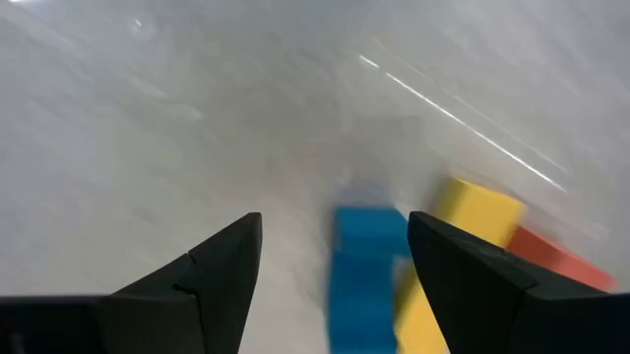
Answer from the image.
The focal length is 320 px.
Question: Is the red block at (553, 258) more remote from the camera than the spot at (258, 302)? (yes/no)
Answer: No.

Question: Between the yellow block at (476, 212) and the spot at (168, 201), how far is it?
Answer: 133 millimetres.

Question: Seen from the camera, which is farther off, the spot at (490, 283) or the blue block at (366, 265)?
Answer: The blue block at (366, 265).

Question: Is the spot at (566, 47) nearer than 60 millimetres to the camera or not? (yes/no)
Answer: No.

Question: Q: distance between the blue block at (366, 265) and the spot at (205, 199)?
Answer: 76 millimetres.

